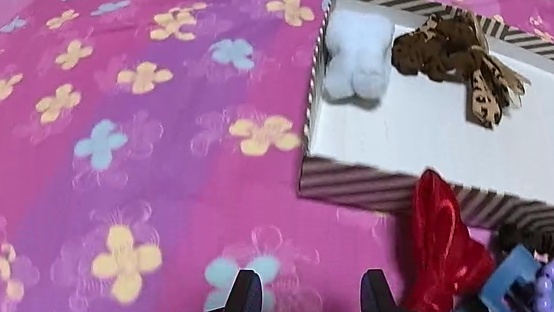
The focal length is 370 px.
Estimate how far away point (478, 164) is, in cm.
24.0
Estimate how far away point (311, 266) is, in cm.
18.5
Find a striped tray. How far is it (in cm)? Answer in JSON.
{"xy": [487, 197], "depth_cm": 18.0}
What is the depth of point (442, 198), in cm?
15.9
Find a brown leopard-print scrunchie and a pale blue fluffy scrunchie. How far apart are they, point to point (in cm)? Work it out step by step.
Brown leopard-print scrunchie: pixel (457, 62), depth: about 27.2 cm
Pale blue fluffy scrunchie: pixel (358, 65), depth: about 23.0 cm
Gap across the image: about 9.1 cm
Depth gap = 27.2 - 23.0 = 4.2 cm
Total distance = sqrt(gap across the image^2 + depth gap^2) = sqrt(9.1^2 + 4.2^2) = 10.0 cm
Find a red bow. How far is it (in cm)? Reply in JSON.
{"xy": [442, 248], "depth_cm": 15.9}
